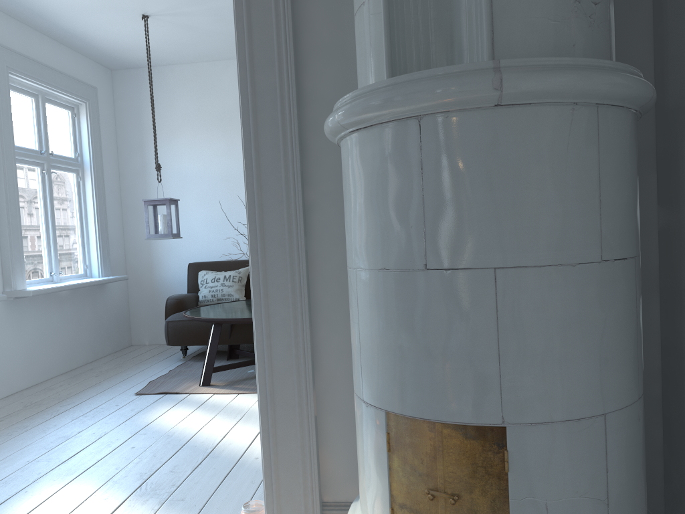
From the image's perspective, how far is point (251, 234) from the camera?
182 cm

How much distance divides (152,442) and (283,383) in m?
1.61

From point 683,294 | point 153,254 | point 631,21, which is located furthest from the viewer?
point 153,254

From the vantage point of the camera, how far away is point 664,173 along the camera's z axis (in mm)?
1667

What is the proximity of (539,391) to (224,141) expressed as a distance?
521 centimetres

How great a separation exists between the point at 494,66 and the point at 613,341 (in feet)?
1.99

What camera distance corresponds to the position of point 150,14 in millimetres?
4604

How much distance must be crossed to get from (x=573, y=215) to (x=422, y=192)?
0.30 meters

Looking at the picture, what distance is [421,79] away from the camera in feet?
3.87

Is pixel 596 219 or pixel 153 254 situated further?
pixel 153 254

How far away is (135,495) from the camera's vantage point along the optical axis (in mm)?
2450

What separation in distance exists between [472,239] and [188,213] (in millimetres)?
5182

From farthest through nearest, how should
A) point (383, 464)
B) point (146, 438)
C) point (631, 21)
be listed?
point (146, 438)
point (631, 21)
point (383, 464)

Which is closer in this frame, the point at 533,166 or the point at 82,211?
the point at 533,166

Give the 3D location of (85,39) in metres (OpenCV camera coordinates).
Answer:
(-2.20, -1.96, 5.09)

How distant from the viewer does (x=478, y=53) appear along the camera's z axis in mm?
1275

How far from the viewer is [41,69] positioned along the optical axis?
15.6 ft

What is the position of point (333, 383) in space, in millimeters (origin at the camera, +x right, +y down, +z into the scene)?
(-28, 363, 1869)

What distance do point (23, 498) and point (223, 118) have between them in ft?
13.8

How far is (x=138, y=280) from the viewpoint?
6.11 m

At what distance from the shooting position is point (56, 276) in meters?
4.97

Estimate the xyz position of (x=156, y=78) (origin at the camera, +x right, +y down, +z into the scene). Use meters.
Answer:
(-1.86, -1.90, 5.96)

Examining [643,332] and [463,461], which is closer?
[463,461]
